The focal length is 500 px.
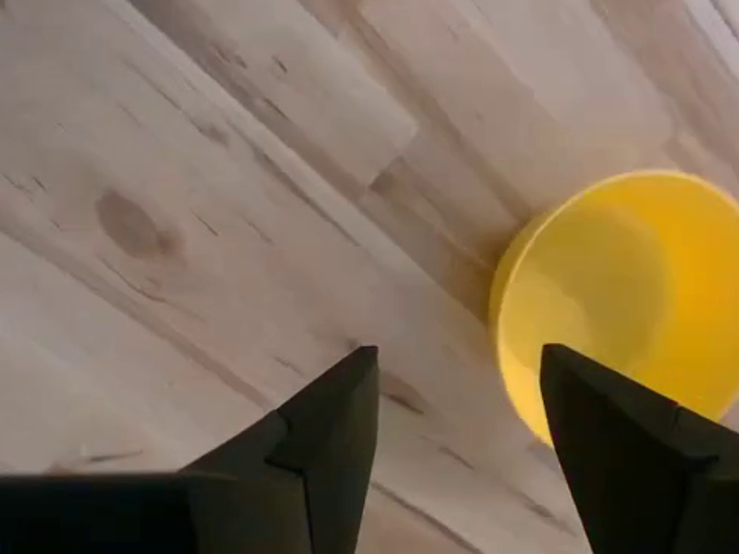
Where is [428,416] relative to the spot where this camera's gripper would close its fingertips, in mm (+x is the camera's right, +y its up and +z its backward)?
(7, -47, -129)

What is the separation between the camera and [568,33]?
0.682ft

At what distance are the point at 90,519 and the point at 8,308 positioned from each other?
211 millimetres

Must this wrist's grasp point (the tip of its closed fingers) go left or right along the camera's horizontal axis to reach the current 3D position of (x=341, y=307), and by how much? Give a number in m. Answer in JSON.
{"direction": "left", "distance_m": 0.033}

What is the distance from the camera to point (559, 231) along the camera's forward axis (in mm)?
223

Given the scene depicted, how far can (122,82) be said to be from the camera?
7.77 inches

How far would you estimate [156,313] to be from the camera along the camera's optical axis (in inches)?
8.47

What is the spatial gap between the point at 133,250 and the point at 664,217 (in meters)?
0.228

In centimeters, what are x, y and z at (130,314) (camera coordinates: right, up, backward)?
(-9.7, -1.5, -21.4)

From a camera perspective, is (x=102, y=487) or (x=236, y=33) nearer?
(x=102, y=487)

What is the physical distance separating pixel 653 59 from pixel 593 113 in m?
0.037

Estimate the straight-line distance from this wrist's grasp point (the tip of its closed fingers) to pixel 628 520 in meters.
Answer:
0.046

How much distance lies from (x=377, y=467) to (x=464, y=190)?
0.136m

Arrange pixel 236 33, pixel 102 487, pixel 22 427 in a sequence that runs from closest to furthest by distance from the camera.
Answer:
pixel 102 487 → pixel 236 33 → pixel 22 427

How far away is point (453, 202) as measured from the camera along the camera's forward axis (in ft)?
0.713

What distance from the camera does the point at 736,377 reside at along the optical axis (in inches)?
8.02

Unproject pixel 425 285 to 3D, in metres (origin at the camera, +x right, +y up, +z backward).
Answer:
(0.026, -0.004, -0.223)

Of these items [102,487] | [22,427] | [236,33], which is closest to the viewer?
[102,487]

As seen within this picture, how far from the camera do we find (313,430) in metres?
0.068

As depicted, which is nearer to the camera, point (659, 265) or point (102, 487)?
point (102, 487)

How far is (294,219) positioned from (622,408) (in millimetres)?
164

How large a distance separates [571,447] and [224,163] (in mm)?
170

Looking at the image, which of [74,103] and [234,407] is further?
[234,407]

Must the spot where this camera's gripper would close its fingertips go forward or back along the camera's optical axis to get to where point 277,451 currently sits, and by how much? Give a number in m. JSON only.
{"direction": "back", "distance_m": 0.045}

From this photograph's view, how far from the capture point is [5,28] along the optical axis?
19.1cm

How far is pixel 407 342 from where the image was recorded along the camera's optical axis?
22.8 centimetres

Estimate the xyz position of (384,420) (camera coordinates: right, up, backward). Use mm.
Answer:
(7, -67, -234)
